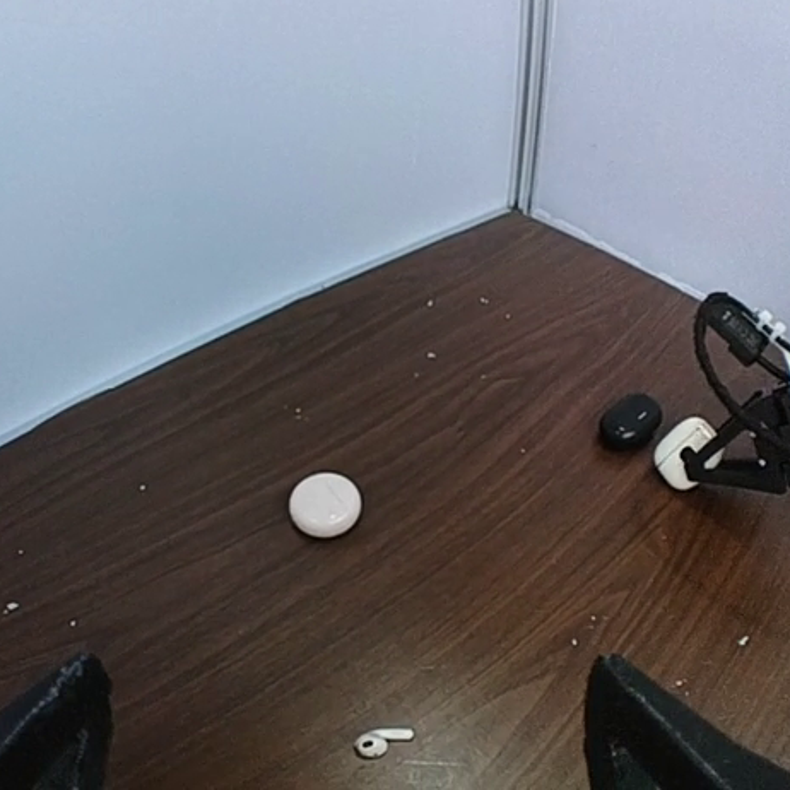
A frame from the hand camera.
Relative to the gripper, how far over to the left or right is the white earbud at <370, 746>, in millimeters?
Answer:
I'd say 13 mm right.
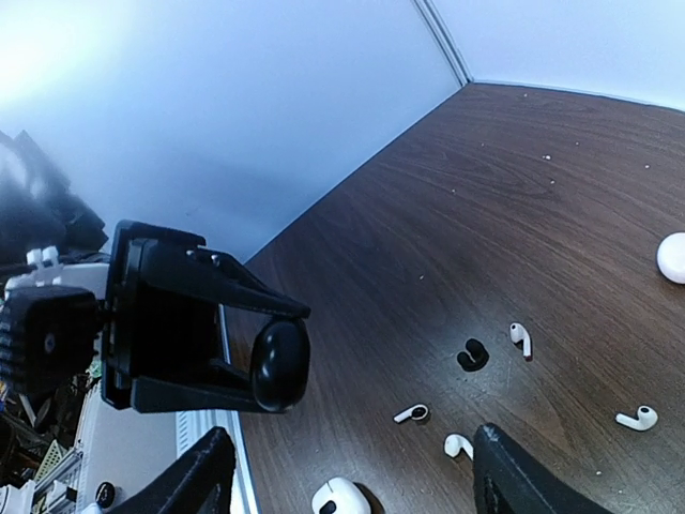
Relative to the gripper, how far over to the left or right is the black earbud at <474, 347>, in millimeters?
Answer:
I'd say 110 mm right.
